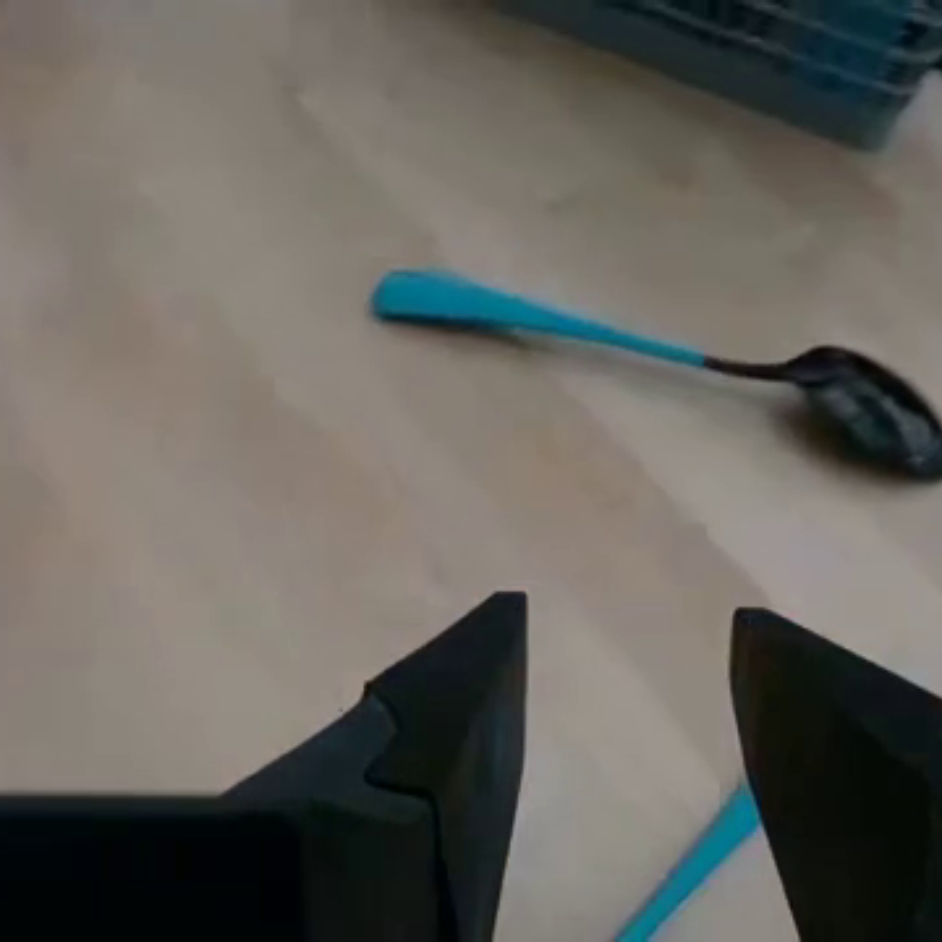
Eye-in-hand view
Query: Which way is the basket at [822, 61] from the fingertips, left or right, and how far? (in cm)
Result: 10.0 cm right
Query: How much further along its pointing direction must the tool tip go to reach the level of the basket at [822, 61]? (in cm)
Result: ~29.7 cm
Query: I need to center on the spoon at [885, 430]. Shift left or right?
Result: right
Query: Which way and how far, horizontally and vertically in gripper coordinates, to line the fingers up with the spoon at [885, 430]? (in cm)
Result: 9.3 cm right; 2.5 cm down
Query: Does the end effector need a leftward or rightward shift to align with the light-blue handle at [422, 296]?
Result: left
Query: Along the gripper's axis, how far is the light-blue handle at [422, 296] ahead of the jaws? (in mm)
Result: ~179 mm
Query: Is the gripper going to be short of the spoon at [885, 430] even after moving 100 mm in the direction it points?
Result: yes
